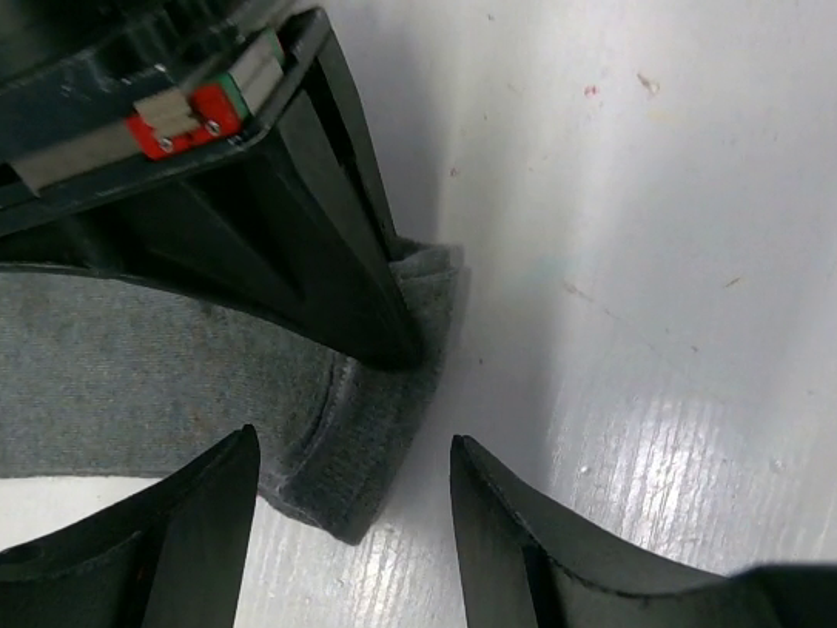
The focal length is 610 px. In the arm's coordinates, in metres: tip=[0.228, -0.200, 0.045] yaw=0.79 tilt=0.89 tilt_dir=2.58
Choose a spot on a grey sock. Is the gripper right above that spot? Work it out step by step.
Grey sock: at (20, 374)
Going straight down, the gripper lands at: (382, 434)
Error right in the picture ≈ -0.129 m
Error up in the picture ≈ 0.015 m
Picture right, in the arm's axes = (cos(yaw), sin(yaw)) = (cos(0.79), sin(0.79)) = (0.704, 0.710)
Picture up, in the arm's axes = (-sin(yaw), cos(yaw)) = (-0.710, 0.704)
Move = error right × picture right + error up × picture up = -0.129 × (0.704, 0.710) + 0.015 × (-0.710, 0.704) = (-0.101, -0.081) m
New position = tip + move = (0.228, -0.200) + (-0.101, -0.081) = (0.127, -0.281) m
Length of the move = √((-0.101)² + (-0.081)²) = 0.129 m
Lined up (within 0.02 m)? 0.129 ≥ 0.02, so no
